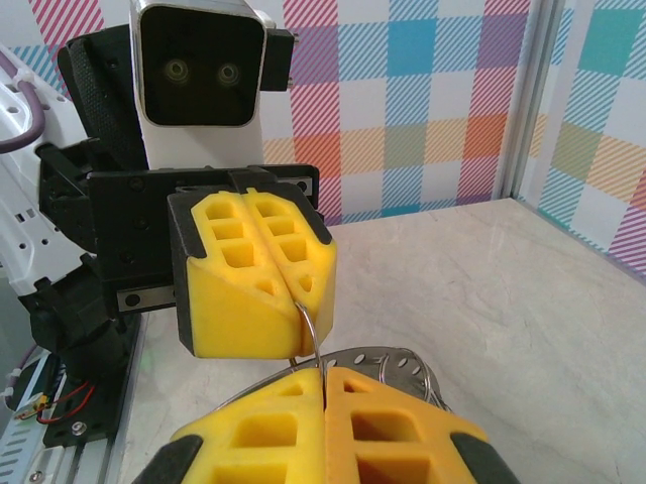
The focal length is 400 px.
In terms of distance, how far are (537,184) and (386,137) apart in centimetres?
32.9

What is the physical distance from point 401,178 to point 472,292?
319 mm

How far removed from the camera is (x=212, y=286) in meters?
0.11

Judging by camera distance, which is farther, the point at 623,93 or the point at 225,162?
the point at 623,93

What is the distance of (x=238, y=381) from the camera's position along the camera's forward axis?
1.504ft

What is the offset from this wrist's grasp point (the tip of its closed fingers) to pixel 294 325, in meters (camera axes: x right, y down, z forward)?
(-0.008, -0.013, 0.014)

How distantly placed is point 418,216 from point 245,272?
2.284 ft

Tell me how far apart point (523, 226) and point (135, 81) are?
2.410 ft

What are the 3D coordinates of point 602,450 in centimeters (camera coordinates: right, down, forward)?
(26.9, 19.6, 37.2)

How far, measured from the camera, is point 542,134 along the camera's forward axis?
0.77m

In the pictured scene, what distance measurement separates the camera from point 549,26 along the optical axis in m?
0.69

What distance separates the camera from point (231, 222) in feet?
0.43

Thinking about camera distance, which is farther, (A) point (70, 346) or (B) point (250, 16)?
(A) point (70, 346)

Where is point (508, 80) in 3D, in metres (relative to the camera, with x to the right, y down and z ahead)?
(0.365, -0.314, 0.755)

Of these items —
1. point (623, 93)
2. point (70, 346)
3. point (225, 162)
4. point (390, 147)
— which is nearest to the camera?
point (225, 162)

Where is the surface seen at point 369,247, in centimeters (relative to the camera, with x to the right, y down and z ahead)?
(8.9, 0.7, 68.8)

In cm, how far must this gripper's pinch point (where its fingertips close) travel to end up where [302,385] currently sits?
1.3

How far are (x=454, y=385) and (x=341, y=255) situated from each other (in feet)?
0.96

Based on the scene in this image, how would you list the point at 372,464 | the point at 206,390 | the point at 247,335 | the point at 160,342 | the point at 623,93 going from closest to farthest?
the point at 372,464
the point at 247,335
the point at 206,390
the point at 160,342
the point at 623,93

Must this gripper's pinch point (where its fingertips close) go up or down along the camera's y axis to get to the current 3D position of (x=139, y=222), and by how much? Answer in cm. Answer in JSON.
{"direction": "up", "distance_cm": 4.3}

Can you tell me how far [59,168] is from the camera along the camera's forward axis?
0.844 feet

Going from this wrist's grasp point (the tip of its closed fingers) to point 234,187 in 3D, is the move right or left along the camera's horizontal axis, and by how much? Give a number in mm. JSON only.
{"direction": "left", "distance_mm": 34}

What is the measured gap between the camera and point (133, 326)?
20.85 inches

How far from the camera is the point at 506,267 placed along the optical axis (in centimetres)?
62.2

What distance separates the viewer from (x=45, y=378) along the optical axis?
474mm

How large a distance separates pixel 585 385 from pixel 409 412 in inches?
18.70

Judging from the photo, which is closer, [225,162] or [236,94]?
[236,94]
